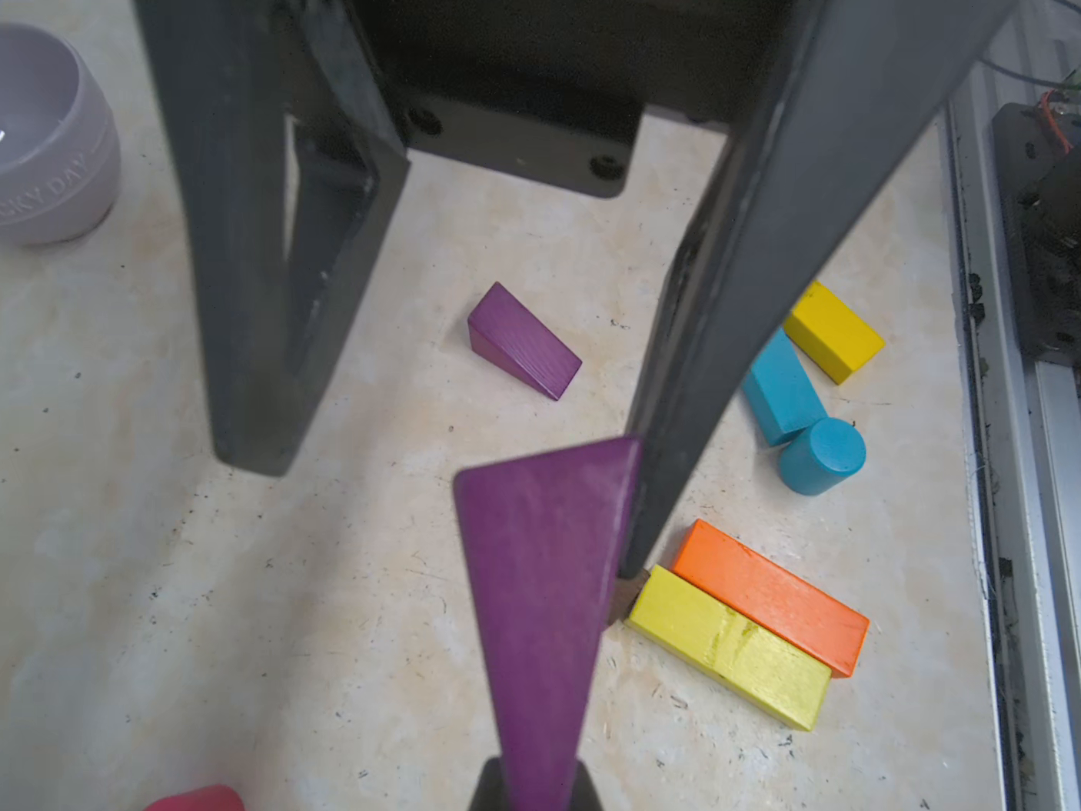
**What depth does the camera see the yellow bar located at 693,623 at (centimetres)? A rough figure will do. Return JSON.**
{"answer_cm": 23}

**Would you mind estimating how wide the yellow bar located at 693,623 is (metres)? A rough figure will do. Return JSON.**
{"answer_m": 0.03}

